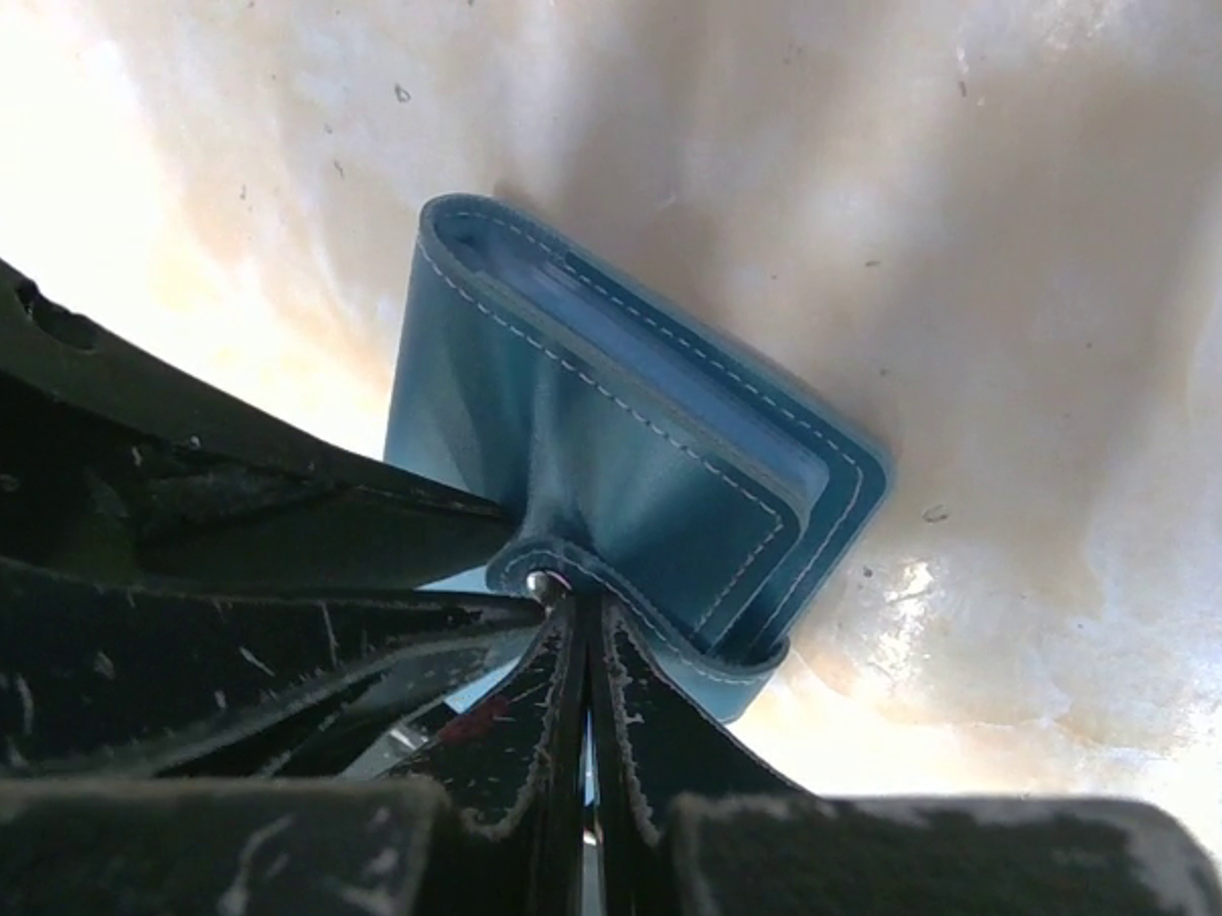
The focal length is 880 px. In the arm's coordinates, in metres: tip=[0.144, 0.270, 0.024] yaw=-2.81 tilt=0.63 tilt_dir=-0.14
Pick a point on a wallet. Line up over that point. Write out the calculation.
Wallet: pixel (683, 481)
Going straight down, the gripper lands at: (646, 560)
Offset right in the picture: about 0.015 m
Offset up in the picture: about 0.031 m
Picture right, in the arm's axes = (cos(yaw), sin(yaw)) = (cos(-2.81), sin(-2.81)) = (-0.946, -0.326)
Picture up, in the arm's axes = (-sin(yaw), cos(yaw)) = (0.326, -0.946)
Move = offset right * picture right + offset up * picture up = 0.015 * (-0.946, -0.326) + 0.031 * (0.326, -0.946) = (-0.004, -0.034) m
Target = tip + move = (0.144, 0.270) + (-0.004, -0.034) = (0.140, 0.236) m
Distance to move = sqrt((-0.004)^2 + (-0.034)^2) = 0.034 m
Already lined up (within 0.02 m)? 0.034 >= 0.02, so no
